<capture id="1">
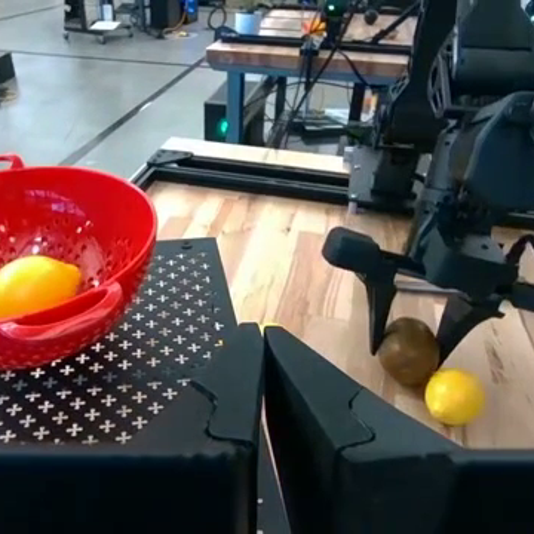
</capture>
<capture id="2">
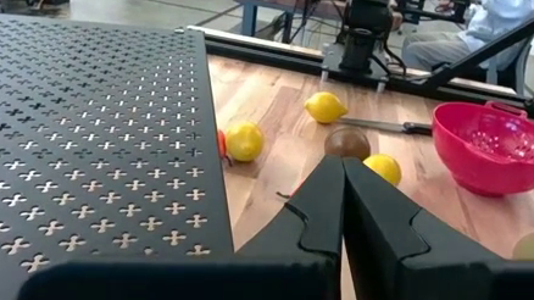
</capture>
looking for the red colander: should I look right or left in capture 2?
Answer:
right
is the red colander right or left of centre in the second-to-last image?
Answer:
left
